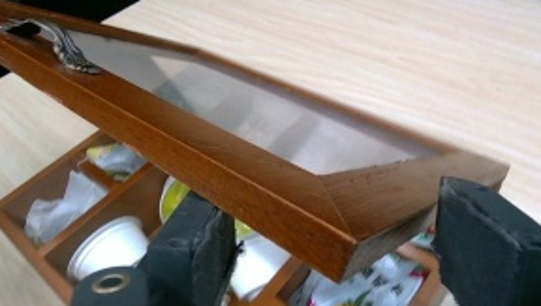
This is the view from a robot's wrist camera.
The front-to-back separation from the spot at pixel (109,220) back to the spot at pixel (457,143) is 0.049 m.
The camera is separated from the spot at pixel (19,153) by 0.398 m.
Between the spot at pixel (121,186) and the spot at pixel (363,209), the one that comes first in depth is the spot at pixel (363,209).
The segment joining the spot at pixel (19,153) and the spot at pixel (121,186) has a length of 0.189 m.
